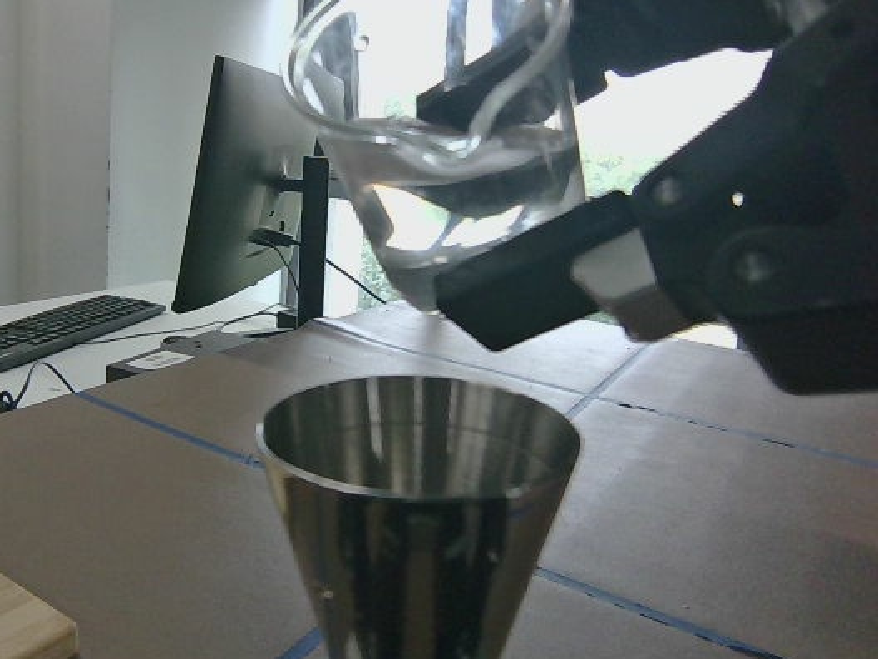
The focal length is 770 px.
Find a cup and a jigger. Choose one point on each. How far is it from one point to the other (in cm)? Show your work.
Cup: pixel (429, 74), depth ≈ 13.8 cm
Jigger: pixel (421, 576), depth ≈ 16.7 cm
Gap in the image plane ≈ 10.0 cm
Depth gap = 16.7 − 13.8 = 2.9 cm
Straight-line distance = √(gap in the image plane² + depth gap²) = √(10.0² + 2.9²) = 10.4 cm
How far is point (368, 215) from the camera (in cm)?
14.1
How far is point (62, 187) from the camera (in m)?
2.352
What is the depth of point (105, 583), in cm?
46.2
